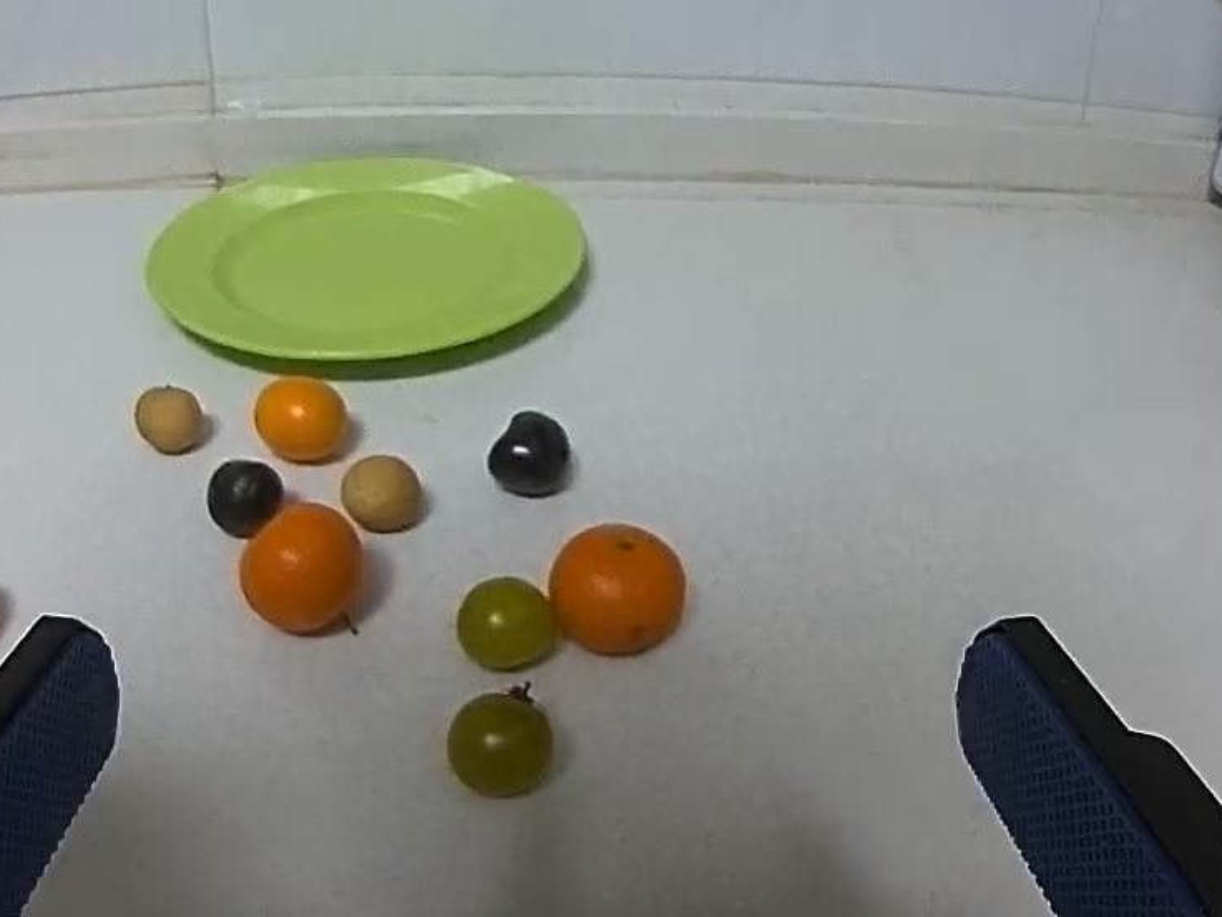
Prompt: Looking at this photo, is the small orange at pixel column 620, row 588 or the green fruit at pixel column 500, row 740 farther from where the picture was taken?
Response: The small orange.

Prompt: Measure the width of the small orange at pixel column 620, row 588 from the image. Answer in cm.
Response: About 4.0 centimetres.

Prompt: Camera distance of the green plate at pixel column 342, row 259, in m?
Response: About 0.514 metres.

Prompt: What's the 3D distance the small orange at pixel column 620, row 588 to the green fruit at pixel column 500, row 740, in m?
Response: About 0.060 metres.

